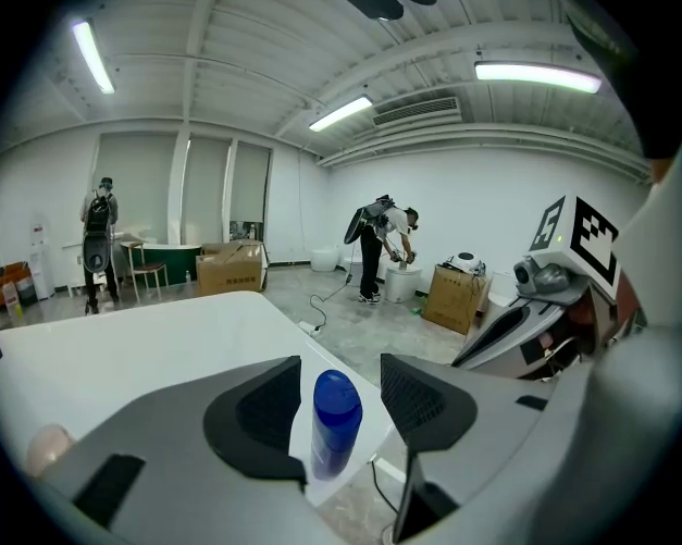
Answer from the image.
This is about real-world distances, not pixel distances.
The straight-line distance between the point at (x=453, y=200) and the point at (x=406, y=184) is 85.3 centimetres.
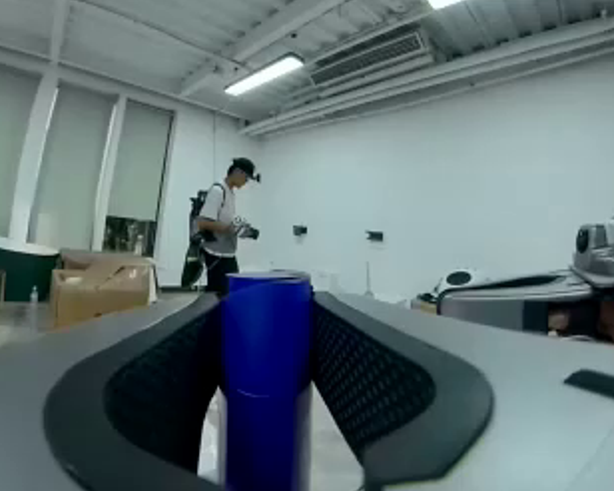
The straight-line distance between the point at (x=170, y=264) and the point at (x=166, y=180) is 116.0 centimetres.
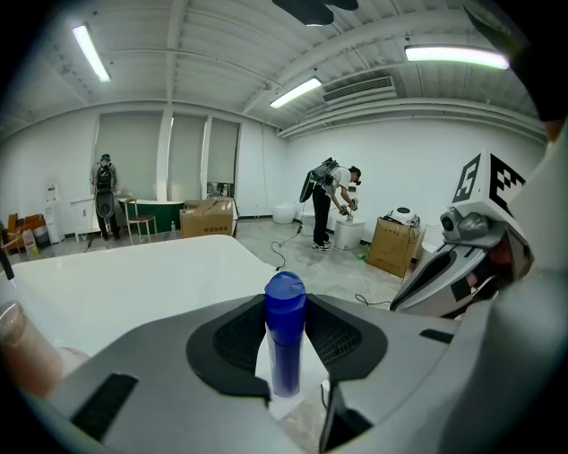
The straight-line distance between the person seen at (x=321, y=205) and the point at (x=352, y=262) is 96.5 centimetres.
